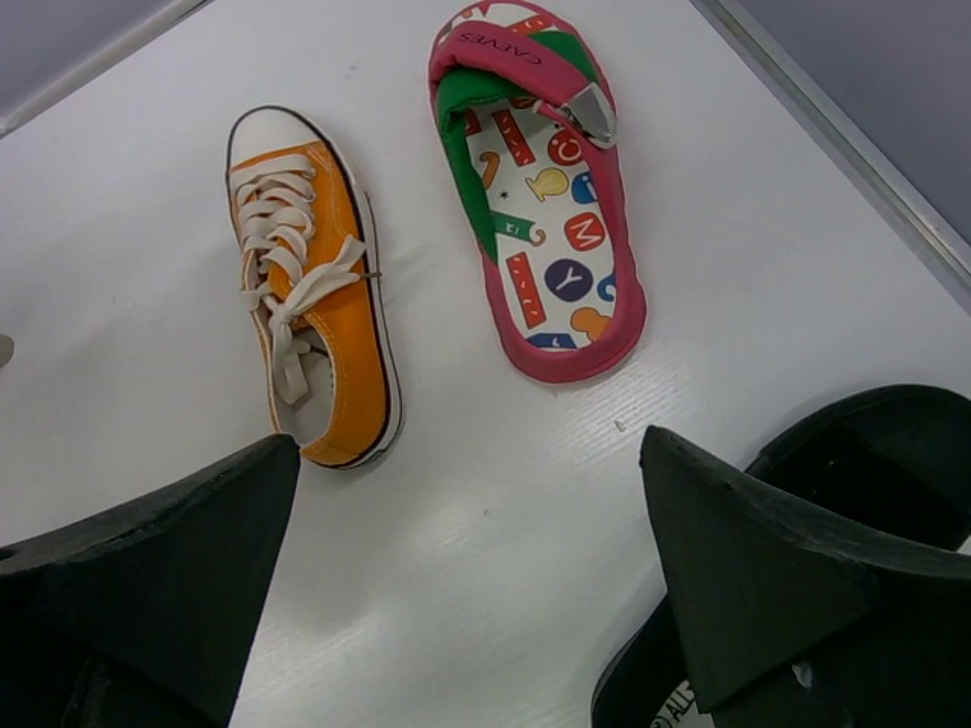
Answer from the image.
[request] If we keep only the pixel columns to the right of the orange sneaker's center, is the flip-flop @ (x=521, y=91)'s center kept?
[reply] Yes
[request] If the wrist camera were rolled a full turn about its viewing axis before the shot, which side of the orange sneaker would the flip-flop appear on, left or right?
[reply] Right
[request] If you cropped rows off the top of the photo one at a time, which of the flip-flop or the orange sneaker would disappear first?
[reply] The flip-flop
